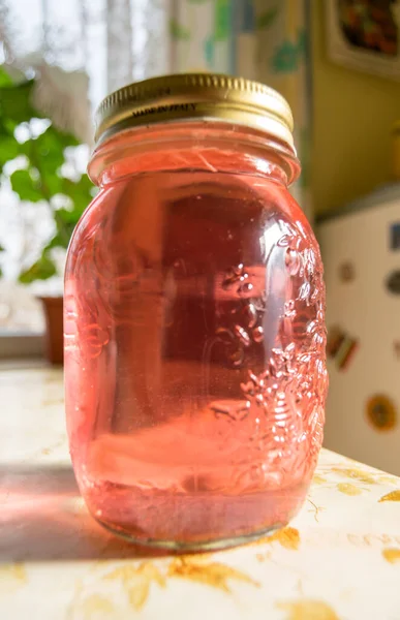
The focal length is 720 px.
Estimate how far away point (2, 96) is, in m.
0.771
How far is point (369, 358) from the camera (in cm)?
86.1
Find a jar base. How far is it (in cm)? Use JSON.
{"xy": [192, 545], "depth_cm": 25.1}
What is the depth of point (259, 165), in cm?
27.6
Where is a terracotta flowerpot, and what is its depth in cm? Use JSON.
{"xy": [54, 329], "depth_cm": 83.3}
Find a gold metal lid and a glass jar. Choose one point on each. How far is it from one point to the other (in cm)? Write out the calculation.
Gold metal lid: at (196, 104), depth ≈ 25.1 cm
Glass jar: at (192, 318), depth ≈ 26.0 cm
Gap across the image ≈ 7.5 cm
Depth gap = 26.0 - 25.1 = 0.9 cm
Straight-line distance = √(gap across the image² + depth gap²) = √(7.5² + 0.9²) = 7.6 cm
